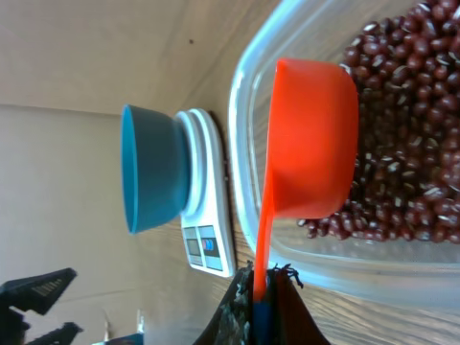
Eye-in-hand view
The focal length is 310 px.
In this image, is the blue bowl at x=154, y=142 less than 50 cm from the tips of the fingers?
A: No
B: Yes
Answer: B
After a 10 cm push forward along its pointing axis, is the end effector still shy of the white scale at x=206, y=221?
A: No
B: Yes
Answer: B
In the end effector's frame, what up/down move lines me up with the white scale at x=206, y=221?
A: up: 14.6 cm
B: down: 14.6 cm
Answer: B
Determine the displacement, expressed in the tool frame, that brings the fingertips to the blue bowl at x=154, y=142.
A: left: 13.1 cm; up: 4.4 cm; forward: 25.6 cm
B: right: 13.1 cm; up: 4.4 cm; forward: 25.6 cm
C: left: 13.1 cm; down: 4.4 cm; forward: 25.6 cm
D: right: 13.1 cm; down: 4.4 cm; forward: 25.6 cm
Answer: C
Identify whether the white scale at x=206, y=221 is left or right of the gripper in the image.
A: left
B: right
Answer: A
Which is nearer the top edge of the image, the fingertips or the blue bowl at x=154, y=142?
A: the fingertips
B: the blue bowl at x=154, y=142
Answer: B
